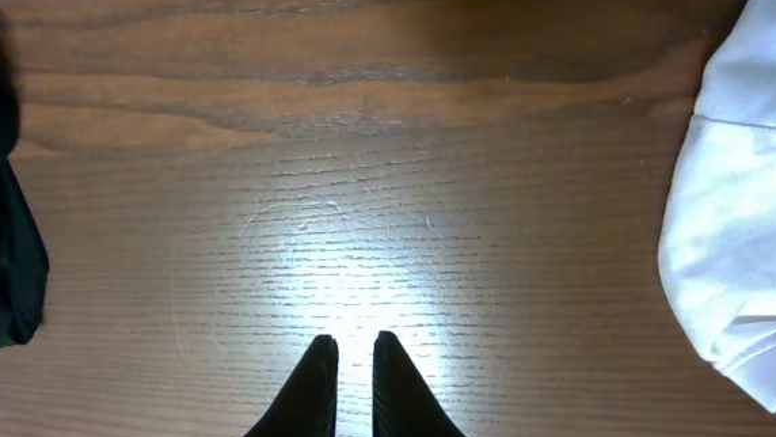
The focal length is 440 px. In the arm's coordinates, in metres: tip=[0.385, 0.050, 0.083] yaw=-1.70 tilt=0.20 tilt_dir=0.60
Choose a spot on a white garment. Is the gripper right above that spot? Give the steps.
White garment: at (737, 236)
Going straight down, the gripper lands at: (386, 229)
Gap right in the picture ~ 0.122 m
Gap up in the picture ~ 0.009 m
Picture right, in the arm's axes = (cos(yaw), sin(yaw)) = (cos(-1.70), sin(-1.70)) = (-0.129, -0.992)
Picture up, in the arm's axes = (-sin(yaw), cos(yaw)) = (0.992, -0.129)
Move = gap right * picture right + gap up * picture up = 0.122 * (-0.129, -0.992) + 0.009 * (0.992, -0.129) = (-0.007, -0.122) m
Target = tip + move = (0.385, 0.050) + (-0.007, -0.122) = (0.378, -0.072) m
Length of the move = sqrt((-0.007)**2 + (-0.122)**2) = 0.122 m
Lined up (within 0.02 m)? 0.122 >= 0.02, so no
